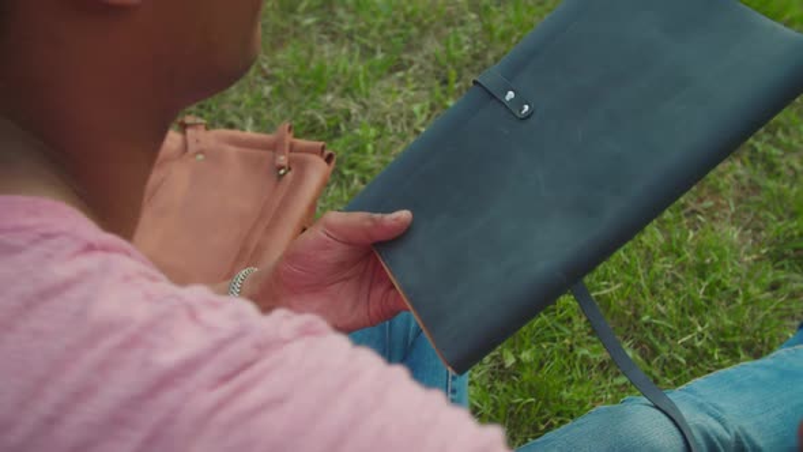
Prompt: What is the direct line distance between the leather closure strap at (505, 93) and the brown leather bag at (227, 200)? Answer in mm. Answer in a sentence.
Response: Measured in 3D, the distance from the leather closure strap at (505, 93) to the brown leather bag at (227, 200) is 378 millimetres.

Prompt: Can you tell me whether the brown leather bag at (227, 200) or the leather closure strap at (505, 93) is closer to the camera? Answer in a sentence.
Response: From the camera's viewpoint, the closer of the brown leather bag at (227, 200) and the leather closure strap at (505, 93) is the leather closure strap.

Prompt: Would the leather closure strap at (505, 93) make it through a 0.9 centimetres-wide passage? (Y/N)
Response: N

